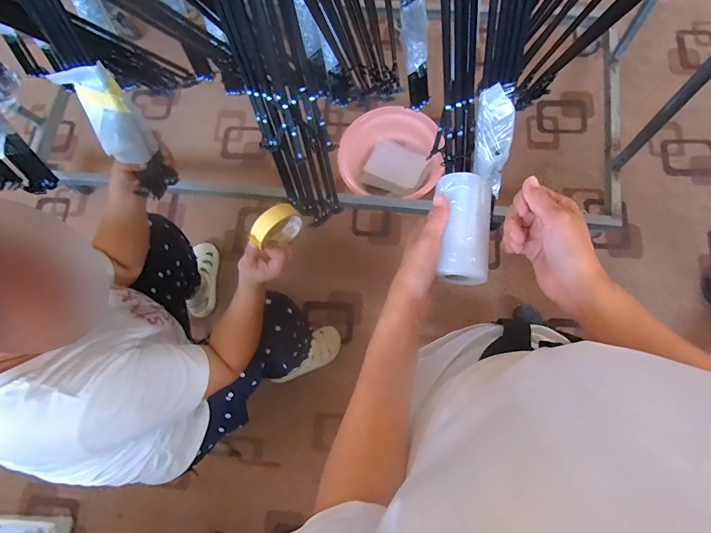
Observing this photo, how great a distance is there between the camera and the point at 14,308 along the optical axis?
0.572 meters

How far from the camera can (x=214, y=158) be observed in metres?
1.550

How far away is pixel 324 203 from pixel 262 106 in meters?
0.207

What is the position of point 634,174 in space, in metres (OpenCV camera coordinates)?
(0.975, -0.320, 1.301)

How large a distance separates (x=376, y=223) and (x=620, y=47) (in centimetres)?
96.8

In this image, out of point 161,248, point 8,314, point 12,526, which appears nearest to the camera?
point 8,314

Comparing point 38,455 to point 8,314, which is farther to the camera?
point 38,455

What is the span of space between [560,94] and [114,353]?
1.600 metres

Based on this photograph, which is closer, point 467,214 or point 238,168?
point 467,214

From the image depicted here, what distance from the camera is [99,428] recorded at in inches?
25.74

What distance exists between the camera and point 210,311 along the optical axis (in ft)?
4.644

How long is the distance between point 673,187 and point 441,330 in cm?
94.8

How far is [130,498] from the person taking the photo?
4.232 ft

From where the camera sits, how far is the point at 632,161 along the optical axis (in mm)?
1311

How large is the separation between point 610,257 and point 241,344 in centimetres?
116.8

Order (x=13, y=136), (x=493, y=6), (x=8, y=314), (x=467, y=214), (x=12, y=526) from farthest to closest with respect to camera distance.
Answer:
(x=12, y=526), (x=13, y=136), (x=8, y=314), (x=493, y=6), (x=467, y=214)

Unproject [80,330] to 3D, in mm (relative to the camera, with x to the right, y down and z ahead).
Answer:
(-443, 104, 692)

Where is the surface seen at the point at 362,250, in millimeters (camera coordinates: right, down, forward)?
(30, -58, 1392)

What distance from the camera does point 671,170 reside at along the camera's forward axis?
1.299m

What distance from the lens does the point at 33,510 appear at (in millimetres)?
1306

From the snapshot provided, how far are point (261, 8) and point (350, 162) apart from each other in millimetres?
931

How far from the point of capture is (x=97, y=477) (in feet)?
2.687

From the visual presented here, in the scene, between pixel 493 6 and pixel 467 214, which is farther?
pixel 493 6
